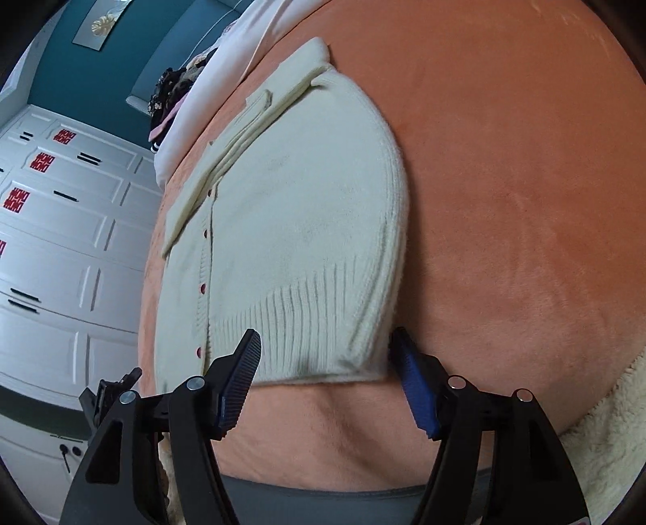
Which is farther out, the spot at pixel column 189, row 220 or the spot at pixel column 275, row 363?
the spot at pixel column 189, row 220
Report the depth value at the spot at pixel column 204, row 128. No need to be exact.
79 cm
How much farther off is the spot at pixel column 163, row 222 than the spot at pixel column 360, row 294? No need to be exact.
54 cm
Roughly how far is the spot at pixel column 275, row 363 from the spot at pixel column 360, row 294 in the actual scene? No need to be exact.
8 cm
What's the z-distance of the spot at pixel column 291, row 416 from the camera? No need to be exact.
15 cm
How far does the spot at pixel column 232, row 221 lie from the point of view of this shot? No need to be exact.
27 cm
